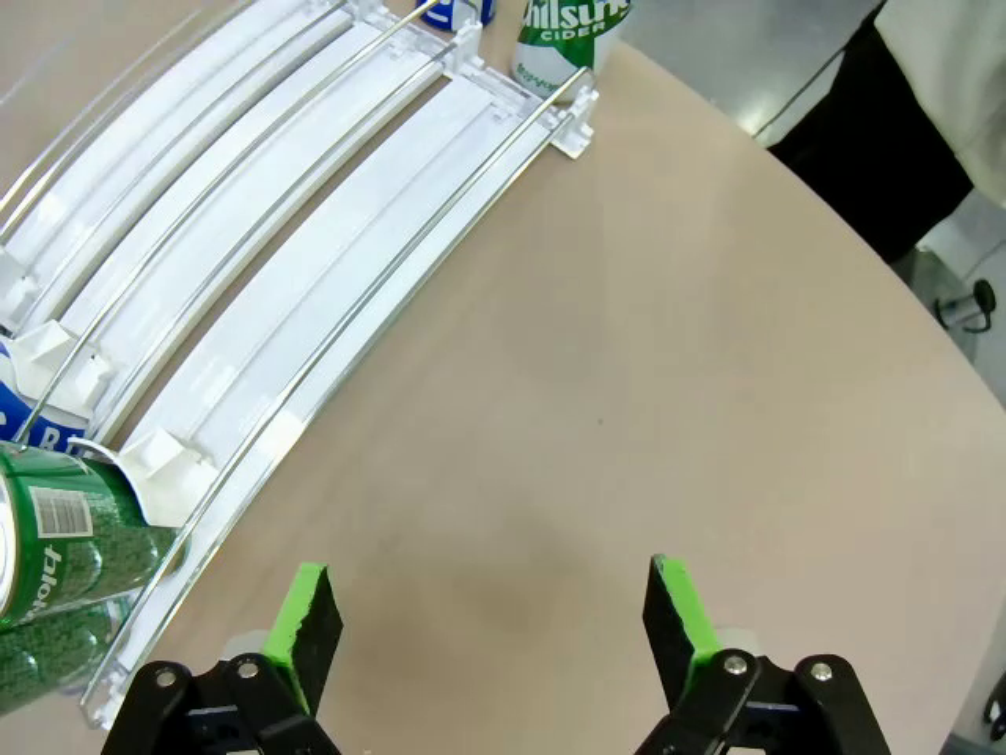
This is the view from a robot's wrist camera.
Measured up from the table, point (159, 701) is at 16.1 cm.
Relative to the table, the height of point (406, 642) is 0.0 cm.
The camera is 25.4 cm above the table.
